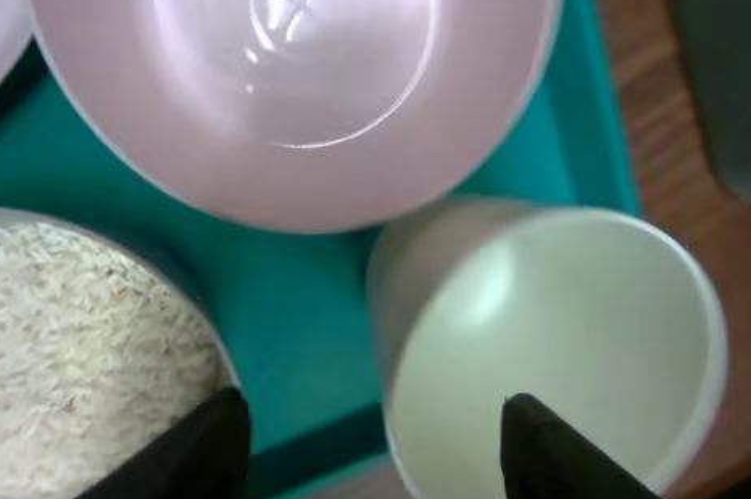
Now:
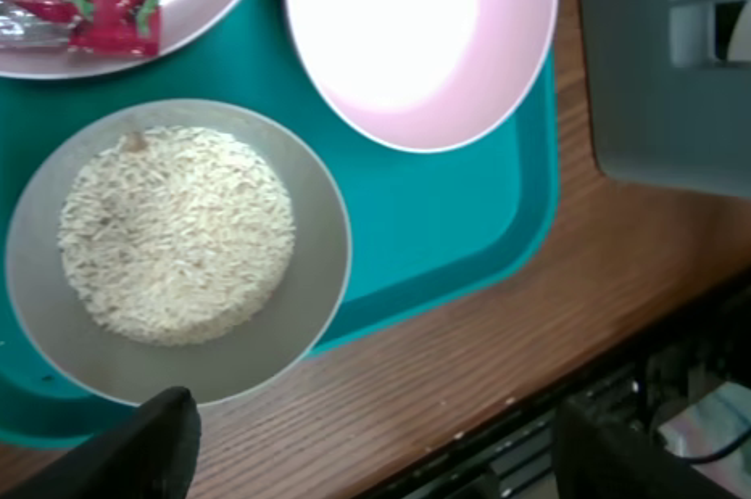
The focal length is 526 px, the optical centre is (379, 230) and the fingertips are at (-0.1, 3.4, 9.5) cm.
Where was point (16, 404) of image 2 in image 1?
out of view
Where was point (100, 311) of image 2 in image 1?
out of view
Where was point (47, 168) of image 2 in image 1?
out of view
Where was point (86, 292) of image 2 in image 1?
out of view
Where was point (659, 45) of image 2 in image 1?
out of view
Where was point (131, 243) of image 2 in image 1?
out of view
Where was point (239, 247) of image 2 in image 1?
[128, 376]
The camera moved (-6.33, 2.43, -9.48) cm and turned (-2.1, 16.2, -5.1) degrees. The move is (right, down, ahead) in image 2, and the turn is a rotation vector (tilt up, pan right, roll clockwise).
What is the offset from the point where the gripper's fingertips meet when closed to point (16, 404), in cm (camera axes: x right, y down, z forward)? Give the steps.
Same point in image 1: out of view, so can't triangulate
Estimated depth ~ 21.8 cm
Right of the camera ~ -15.2 cm
Down from the camera ~ 7.3 cm
From the fingertips = (right, down, depth) - fingertips = (-15.2, 7.3, 21.8) - (-0.1, 3.4, 9.5) = (-15.1, 3.9, 12.3) cm
Between the fingers? no
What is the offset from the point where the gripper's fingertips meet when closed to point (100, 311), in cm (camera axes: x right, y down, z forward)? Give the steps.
Same point in image 1: out of view, so can't triangulate
Estimated depth ~ 21.2 cm
Right of the camera = (x - centre x) * depth / focal length = (100 - 379) * 21.2 / 526 = -11.2 cm
Down from the camera = (y - centre y) * depth / focal length = (311 - 230) * 21.2 / 526 = 3.3 cm
From the fingertips = (right, down, depth) - fingertips = (-11.2, 3.3, 21.2) - (-0.1, 3.4, 9.5) = (-11.1, -0.1, 11.7) cm
Between the fingers? no
